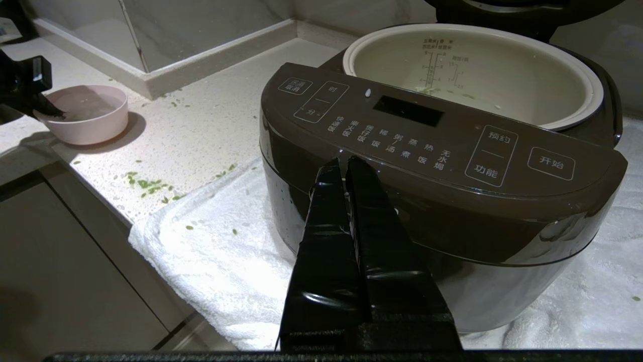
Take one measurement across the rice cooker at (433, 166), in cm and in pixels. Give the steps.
Real size ≈ 21.3 cm
Endpoints: (264, 166), (626, 166)
Size in pixels = 626 - 264 = 362 px
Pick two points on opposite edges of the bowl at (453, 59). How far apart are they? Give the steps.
Real size ≈ 23.4 cm
Endpoints: (364, 35), (601, 100)
Size in pixels = √((601 - 364)² + (100 - 35)²) = 246 px
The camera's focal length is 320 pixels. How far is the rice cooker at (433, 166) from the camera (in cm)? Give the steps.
Depth = focal length × real size / size in pixels = 320 × 21.3 / 362 = 18.8 cm
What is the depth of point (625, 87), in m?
0.508
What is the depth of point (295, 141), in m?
0.200
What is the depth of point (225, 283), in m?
0.331
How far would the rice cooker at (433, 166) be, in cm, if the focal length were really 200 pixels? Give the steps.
Depth = focal length × real size / size in pixels = 200 × 21.3 / 362 = 11.8 cm
